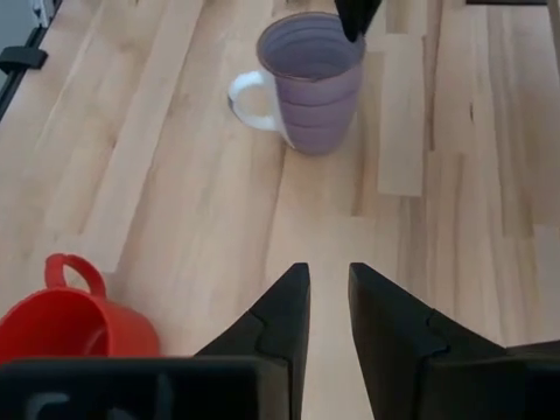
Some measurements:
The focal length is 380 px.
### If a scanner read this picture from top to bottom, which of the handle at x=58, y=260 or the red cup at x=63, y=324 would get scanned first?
The handle.

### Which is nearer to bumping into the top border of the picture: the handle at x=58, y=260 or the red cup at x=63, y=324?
The handle.

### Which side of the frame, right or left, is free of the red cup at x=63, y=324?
Right.

